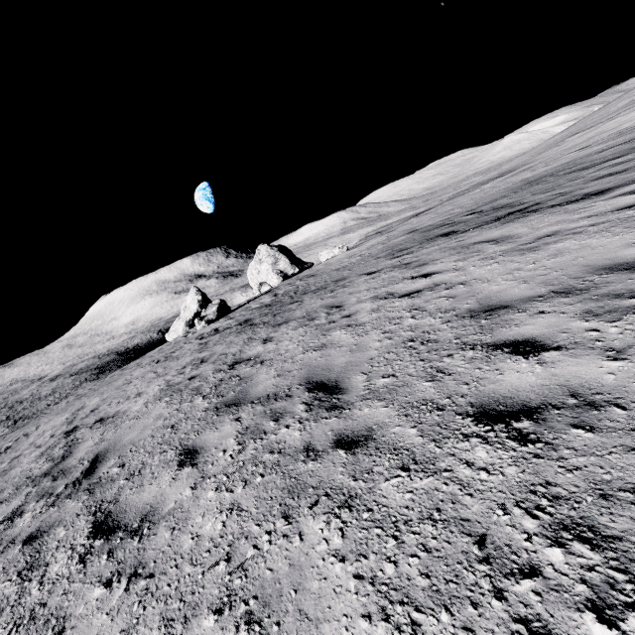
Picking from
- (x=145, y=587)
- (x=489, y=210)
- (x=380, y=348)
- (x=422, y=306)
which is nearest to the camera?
(x=145, y=587)

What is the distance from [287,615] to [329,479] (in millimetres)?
950

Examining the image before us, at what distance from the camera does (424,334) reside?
14.7 feet

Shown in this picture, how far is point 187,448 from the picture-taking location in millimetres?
4316

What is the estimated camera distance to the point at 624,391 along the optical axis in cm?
228

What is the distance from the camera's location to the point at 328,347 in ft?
18.6

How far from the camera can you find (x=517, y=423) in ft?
7.94

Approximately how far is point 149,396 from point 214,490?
19.2ft

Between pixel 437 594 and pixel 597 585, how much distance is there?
72 cm

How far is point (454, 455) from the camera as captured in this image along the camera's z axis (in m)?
2.39

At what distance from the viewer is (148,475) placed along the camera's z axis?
4.07m

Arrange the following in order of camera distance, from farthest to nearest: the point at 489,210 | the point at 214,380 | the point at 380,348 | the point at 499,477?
the point at 489,210, the point at 214,380, the point at 380,348, the point at 499,477

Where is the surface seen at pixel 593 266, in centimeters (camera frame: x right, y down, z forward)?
(363, -67, 417)

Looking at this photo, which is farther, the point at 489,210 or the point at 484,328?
the point at 489,210

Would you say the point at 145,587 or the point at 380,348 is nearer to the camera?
the point at 145,587

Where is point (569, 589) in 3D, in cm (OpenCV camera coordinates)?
(116, 126, 146)

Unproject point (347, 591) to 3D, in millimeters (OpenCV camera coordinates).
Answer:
(176, 1593, 1844)

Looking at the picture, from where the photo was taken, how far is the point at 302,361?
221 inches

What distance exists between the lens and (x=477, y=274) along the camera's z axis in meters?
5.79

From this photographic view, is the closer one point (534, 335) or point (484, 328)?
point (534, 335)

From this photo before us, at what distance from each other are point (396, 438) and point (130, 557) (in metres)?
2.60

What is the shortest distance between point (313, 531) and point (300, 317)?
265 inches

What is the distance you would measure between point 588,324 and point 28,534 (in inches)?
271
